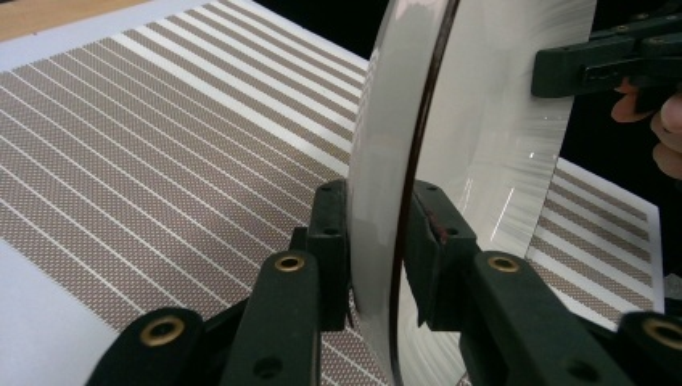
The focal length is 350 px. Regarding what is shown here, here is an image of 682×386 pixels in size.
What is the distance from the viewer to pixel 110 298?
0.166m

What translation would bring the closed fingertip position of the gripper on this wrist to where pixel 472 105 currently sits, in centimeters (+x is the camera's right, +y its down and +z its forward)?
(6.0, -5.5, 7.2)

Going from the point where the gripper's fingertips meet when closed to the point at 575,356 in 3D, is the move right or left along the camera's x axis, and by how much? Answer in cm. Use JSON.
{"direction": "right", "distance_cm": 2.3}

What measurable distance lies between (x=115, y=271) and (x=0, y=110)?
0.481ft

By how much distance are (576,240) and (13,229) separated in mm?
345

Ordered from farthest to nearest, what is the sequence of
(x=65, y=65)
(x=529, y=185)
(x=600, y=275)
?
(x=65, y=65) → (x=600, y=275) → (x=529, y=185)

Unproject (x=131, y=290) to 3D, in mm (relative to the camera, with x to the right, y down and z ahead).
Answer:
(-103, 47, 170)

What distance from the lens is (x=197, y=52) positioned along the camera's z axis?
300mm

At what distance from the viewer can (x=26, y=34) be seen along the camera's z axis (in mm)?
277

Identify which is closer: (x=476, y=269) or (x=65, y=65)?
(x=476, y=269)

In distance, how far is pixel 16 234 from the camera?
17.6 centimetres

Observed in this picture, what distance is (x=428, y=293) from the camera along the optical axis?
7.8cm

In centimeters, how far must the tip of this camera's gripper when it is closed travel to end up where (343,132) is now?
16.8

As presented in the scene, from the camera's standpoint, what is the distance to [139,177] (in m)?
0.211

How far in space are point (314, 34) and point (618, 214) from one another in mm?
322

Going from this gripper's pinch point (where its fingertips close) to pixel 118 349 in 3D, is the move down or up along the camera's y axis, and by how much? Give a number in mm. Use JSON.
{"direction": "down", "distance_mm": 17}

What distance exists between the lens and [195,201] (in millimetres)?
208

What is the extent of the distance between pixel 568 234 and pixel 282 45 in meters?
0.292

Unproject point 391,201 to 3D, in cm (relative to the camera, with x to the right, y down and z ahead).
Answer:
(1.0, 0.2, 6.7)

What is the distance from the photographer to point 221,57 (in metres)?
0.303

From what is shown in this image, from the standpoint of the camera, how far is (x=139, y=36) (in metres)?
0.298

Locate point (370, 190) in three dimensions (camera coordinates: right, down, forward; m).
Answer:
(0.006, -0.001, 0.071)

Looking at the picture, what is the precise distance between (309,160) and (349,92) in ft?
0.308

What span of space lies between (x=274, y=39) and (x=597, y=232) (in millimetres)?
323

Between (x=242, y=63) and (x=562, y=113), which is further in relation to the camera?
(x=242, y=63)

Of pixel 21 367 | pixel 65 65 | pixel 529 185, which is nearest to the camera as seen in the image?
pixel 21 367

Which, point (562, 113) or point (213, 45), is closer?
point (562, 113)
